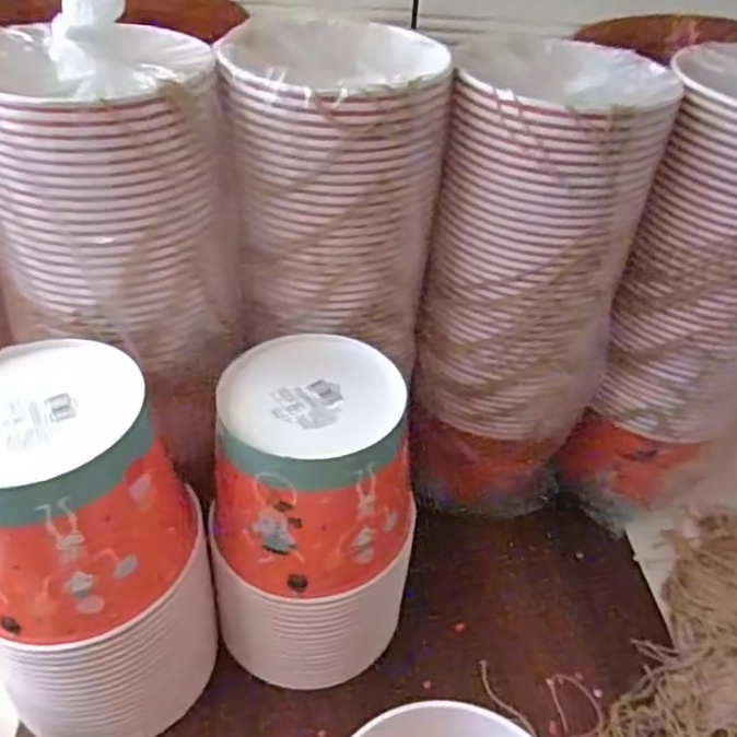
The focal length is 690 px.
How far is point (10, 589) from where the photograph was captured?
0.408 m

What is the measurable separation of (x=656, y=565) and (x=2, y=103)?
67.8 cm

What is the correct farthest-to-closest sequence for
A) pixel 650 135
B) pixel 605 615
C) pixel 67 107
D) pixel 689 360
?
1. pixel 605 615
2. pixel 689 360
3. pixel 650 135
4. pixel 67 107

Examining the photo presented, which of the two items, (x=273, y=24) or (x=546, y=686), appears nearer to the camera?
(x=273, y=24)

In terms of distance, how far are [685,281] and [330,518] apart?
1.097 ft

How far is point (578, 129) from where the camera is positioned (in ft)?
1.464

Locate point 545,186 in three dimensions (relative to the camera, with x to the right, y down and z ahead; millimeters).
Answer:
(122, -126, 478)

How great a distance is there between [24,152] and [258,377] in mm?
203

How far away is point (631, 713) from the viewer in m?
0.577

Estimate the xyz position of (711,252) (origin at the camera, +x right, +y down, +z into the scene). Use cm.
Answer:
(25.8, -8.8, 52.2)

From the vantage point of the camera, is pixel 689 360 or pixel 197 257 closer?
pixel 197 257

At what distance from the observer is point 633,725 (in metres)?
0.568

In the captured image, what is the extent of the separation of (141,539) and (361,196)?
10.44 inches

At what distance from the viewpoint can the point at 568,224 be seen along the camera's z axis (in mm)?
490

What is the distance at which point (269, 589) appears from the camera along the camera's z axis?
0.500 m

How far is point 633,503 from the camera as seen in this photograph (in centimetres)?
72.2

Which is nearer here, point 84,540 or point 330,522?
point 84,540

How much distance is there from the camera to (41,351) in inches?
18.26

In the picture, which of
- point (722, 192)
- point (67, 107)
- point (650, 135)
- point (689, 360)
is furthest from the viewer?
point (689, 360)

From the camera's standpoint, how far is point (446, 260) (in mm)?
554

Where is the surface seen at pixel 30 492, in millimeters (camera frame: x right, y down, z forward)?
(-182, 67, 373)

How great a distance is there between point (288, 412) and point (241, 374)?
5.0 centimetres

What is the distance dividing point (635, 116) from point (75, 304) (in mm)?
390
